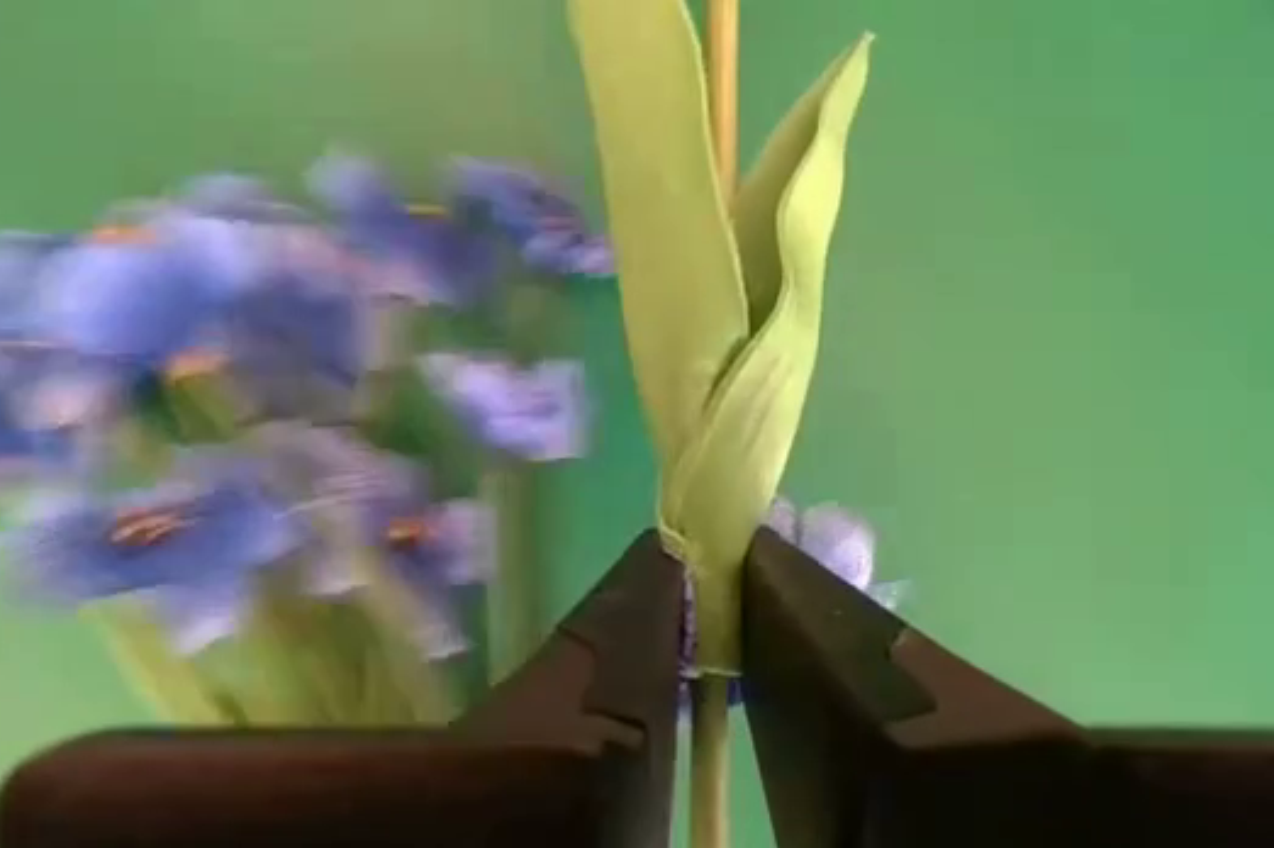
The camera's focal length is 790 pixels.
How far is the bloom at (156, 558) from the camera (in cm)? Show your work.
Physical size ≈ 3.3 cm
Endpoints: (139, 491), (179, 647)
Size in pixels = √((179 - 139)² + (647 - 491)²) = 161 px
Distance from the camera = focal length × physical size / size in pixels = 790 × 3.3 / 161 = 16.2 cm
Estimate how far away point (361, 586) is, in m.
0.157
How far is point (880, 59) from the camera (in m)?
0.156
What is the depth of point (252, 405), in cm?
15.3
